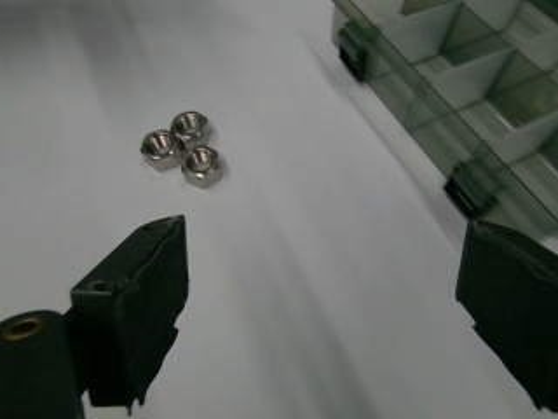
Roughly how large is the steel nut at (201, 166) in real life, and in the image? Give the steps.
Physical size ≈ 2.4 cm
Edges: (201, 147), (201, 187)
Apparent size = 187 - 147 = 40 px
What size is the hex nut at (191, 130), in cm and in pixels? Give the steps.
Physical size ≈ 2.2 cm
Edges: (171, 130), (208, 130)
Apparent size = 208 - 171 = 37 px
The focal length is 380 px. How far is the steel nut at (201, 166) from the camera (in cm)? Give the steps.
Distance from the camera = focal length · physical size / apparent size = 380 · 2.4 / 40 = 22.8 cm
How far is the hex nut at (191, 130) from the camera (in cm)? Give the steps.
Distance from the camera = focal length · physical size / apparent size = 380 · 2.2 / 37 = 22.6 cm
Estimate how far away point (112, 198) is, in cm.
22.0
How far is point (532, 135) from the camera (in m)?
0.198
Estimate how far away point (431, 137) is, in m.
0.215
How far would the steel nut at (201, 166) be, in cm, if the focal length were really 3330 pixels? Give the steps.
Distance from the camera = focal length · physical size / apparent size = 3330 · 2.4 / 40 = 199.8 cm
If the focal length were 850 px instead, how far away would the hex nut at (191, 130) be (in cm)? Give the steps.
Distance from the camera = focal length · physical size / apparent size = 850 · 2.2 / 37 = 50.5 cm
